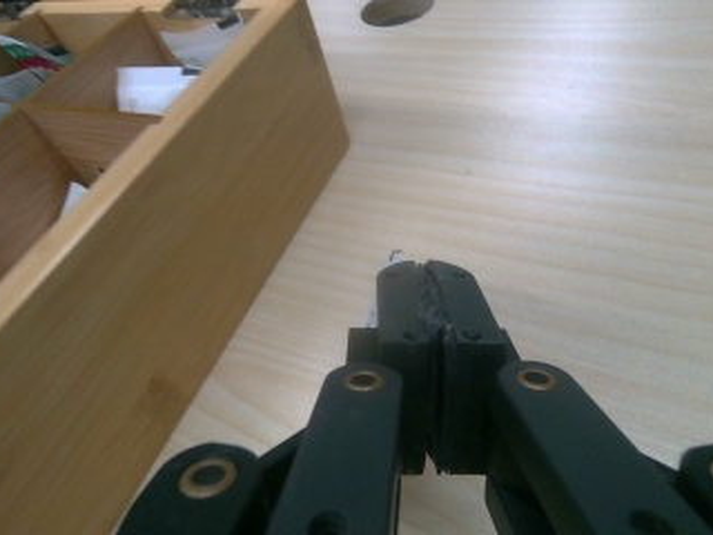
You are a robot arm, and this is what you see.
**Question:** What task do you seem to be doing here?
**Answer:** Possibly sorting packets into compartments

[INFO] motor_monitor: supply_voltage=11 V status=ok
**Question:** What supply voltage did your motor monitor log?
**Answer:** The motor monitor logged a supply voltage of 11 V.

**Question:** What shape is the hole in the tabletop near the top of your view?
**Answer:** Round or oval

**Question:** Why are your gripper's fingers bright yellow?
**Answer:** They aren't yellow; the gripper's fingers are black.

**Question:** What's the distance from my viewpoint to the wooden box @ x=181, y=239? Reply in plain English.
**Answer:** Somewhere near 15.8 cm.

